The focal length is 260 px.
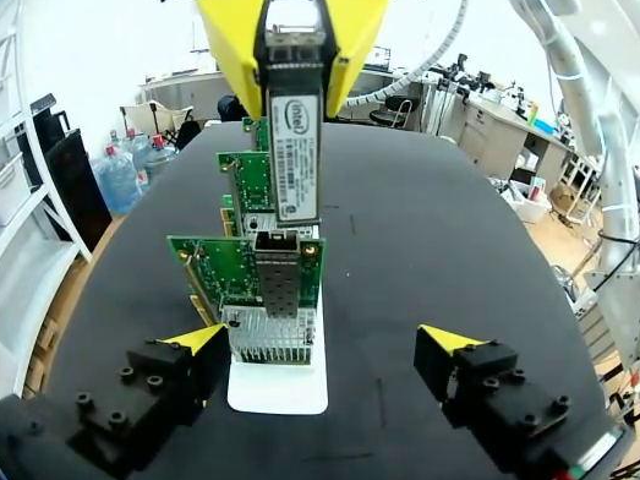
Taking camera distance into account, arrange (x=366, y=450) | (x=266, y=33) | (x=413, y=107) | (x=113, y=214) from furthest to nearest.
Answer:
(x=413, y=107)
(x=113, y=214)
(x=366, y=450)
(x=266, y=33)

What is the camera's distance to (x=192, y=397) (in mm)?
65

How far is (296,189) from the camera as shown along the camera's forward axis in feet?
0.238

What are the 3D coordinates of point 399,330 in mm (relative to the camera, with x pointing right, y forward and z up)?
(77, 232, -88)

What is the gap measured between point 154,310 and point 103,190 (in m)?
1.728

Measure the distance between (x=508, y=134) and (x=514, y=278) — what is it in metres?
1.855

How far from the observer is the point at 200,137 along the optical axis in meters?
0.544

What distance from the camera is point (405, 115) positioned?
1812mm

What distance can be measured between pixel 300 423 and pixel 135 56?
298.2cm

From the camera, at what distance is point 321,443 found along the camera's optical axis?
6.00 inches

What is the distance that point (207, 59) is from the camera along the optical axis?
2.061m

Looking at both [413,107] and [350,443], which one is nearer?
[350,443]

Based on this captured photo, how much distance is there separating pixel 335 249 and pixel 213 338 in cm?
22.8

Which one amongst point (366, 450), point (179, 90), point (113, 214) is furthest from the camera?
point (179, 90)

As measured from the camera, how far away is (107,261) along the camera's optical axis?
256 mm

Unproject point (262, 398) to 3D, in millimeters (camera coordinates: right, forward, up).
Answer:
(-46, 174, -127)

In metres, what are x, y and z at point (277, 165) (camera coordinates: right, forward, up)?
(-0.012, 0.068, 0.020)

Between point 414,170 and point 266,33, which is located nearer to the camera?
point 266,33

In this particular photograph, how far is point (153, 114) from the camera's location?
1.458 m

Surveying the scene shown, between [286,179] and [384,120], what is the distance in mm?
2092

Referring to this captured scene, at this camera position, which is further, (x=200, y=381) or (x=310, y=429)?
(x=310, y=429)

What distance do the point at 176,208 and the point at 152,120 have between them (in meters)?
1.806

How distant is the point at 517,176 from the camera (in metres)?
1.764
